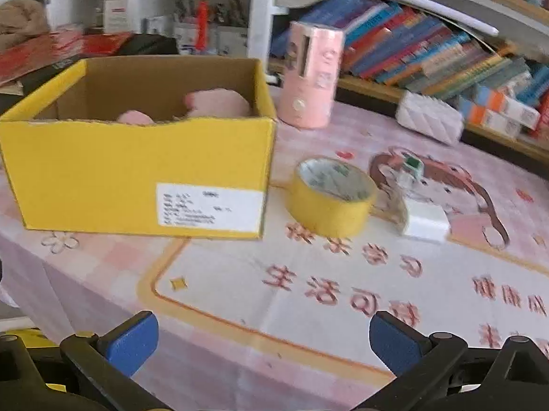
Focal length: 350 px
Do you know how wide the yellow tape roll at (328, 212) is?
8.0 cm

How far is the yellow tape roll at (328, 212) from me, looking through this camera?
32.3 cm

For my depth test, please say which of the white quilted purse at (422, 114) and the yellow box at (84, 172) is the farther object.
The white quilted purse

